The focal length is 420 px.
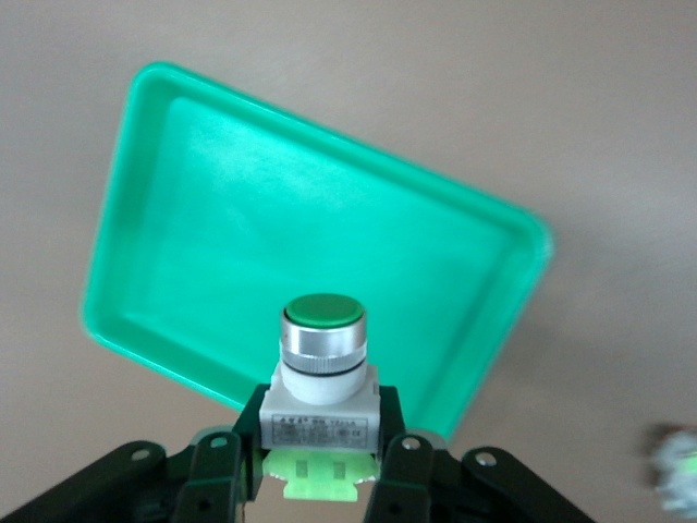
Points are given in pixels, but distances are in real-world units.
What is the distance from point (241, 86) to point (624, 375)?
1.250ft

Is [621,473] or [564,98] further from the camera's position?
[621,473]

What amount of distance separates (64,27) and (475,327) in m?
0.409

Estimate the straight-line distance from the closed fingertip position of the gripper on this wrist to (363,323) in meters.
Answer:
0.058

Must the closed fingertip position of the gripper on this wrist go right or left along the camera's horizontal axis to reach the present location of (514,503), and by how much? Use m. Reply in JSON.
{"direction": "right", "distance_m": 0.046}

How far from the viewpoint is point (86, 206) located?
0.375m

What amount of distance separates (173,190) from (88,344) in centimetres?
18.5

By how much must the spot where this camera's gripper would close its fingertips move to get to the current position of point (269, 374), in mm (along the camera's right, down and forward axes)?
(-65, 37, 223)

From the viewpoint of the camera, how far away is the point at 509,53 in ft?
0.962

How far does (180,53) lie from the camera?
1.077 feet

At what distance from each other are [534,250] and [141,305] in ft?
1.123

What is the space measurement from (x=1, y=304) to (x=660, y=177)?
0.588 meters

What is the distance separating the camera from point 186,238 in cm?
36.6

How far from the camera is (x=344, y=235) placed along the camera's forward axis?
34.4 centimetres

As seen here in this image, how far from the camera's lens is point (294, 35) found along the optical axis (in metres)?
0.312

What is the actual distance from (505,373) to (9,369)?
49.1 centimetres

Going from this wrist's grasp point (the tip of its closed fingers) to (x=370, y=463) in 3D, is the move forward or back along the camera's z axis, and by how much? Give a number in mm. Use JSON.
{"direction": "back", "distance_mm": 33}

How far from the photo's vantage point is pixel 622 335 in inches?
12.94

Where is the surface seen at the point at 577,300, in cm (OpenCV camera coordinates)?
(17.6, 2.6, 32.8)

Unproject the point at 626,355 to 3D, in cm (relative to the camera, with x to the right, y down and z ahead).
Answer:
(21.8, 7.1, 33.2)

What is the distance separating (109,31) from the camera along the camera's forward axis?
33.3cm

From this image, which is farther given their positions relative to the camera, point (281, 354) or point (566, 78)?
point (566, 78)

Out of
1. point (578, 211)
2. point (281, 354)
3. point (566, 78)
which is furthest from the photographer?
point (578, 211)

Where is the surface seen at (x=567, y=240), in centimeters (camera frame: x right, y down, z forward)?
(16.3, -2.0, 31.8)

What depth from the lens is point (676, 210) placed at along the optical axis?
30.1 cm

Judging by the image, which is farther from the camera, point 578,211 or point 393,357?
point 393,357

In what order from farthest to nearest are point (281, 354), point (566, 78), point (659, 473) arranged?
point (659, 473)
point (566, 78)
point (281, 354)
